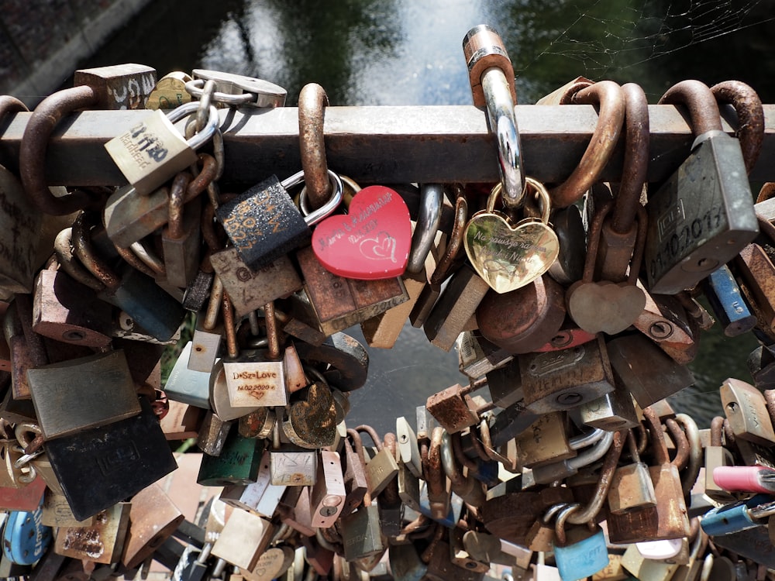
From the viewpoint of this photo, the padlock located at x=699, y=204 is 42.9 cm away.
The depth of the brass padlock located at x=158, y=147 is 42.6 cm.
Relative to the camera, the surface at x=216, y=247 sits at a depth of 46.6 cm.
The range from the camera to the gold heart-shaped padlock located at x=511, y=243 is 45.4 cm.
